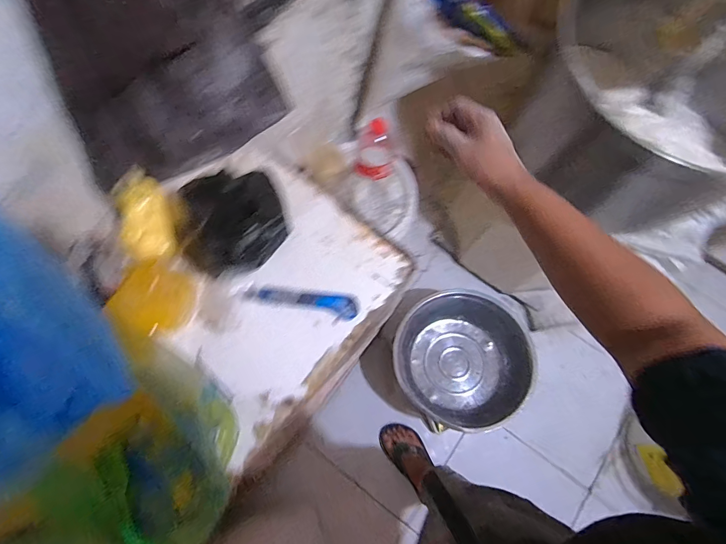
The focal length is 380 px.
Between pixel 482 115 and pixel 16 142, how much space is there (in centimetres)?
50.0

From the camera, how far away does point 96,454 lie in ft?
1.565

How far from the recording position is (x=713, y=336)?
0.297 m

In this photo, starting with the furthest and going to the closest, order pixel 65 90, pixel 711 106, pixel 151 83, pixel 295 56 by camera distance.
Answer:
pixel 711 106 > pixel 295 56 > pixel 151 83 > pixel 65 90

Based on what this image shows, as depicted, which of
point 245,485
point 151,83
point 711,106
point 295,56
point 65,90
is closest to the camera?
point 65,90

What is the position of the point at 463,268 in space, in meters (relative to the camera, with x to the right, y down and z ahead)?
(0.358, -0.013, 1.336)

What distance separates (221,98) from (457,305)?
34.23 inches

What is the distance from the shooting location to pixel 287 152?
0.880m

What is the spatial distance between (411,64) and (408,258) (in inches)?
21.38

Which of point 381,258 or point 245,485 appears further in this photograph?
point 245,485

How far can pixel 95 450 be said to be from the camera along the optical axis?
0.477 meters

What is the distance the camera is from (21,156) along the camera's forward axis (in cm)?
41.6

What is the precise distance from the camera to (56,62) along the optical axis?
39.4cm

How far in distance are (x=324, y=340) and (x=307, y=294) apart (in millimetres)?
74

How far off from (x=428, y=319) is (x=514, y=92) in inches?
26.00

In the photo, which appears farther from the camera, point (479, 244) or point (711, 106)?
point (479, 244)

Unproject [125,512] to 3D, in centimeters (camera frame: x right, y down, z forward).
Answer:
(-29.2, 29.6, 46.2)

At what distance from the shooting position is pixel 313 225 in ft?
1.937

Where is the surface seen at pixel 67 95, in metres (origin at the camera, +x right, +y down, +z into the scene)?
(-0.329, -0.196, 0.421)

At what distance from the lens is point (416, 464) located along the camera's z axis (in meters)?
1.107

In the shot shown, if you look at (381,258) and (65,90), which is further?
(381,258)

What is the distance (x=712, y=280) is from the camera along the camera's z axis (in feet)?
4.272

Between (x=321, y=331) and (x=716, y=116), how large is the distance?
0.960 m
